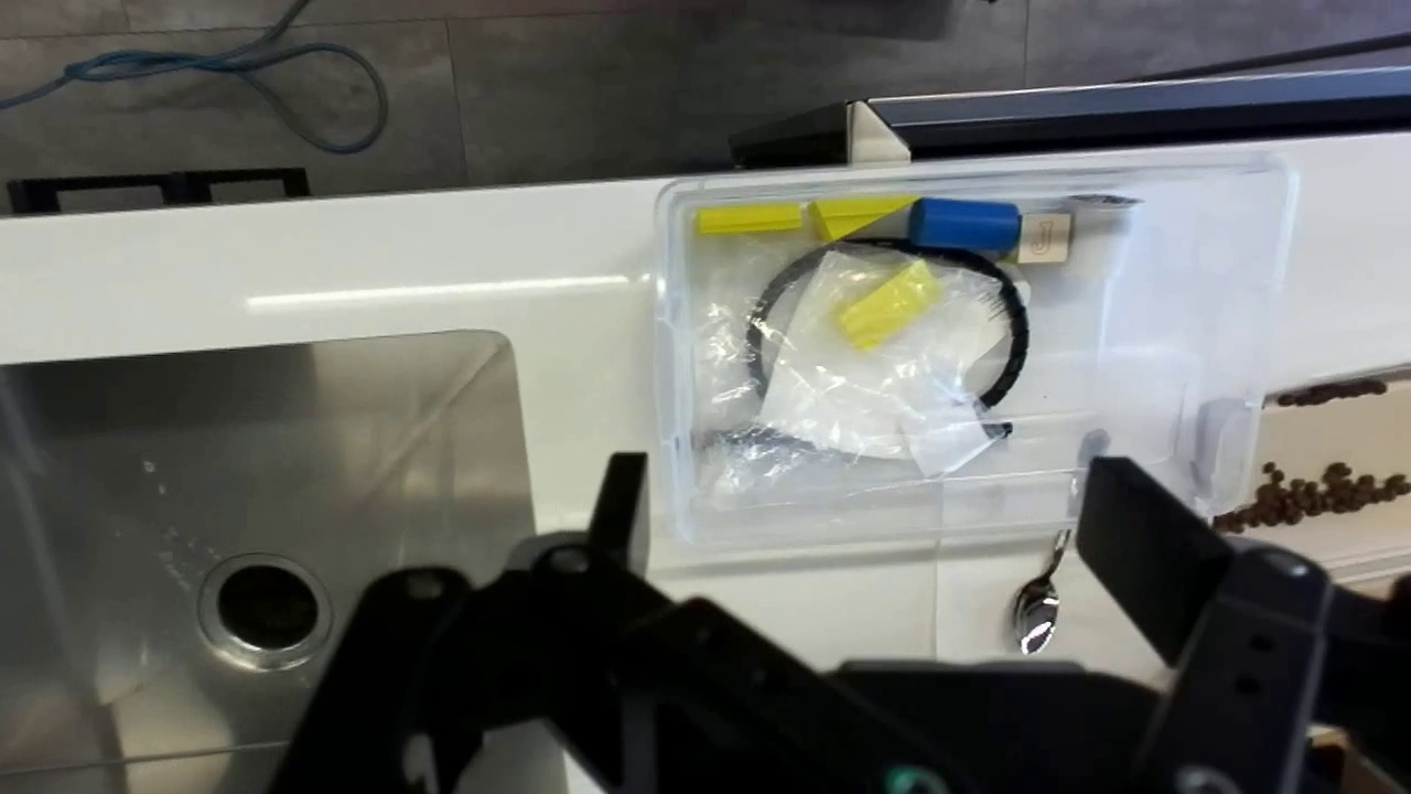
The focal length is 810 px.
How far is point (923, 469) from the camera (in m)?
0.533
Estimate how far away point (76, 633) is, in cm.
56.7
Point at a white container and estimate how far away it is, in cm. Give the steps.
Position in the image: (1153, 307)
Endpoints: (970, 161), (988, 535)
Size in pixels = √((988 - 970)² + (535 - 161)²) = 374 px
Real size ≈ 25.6 cm
Depth = focal length · real size / size in pixels = 810 · 25.6 / 374 = 55.4 cm
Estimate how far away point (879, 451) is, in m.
0.533
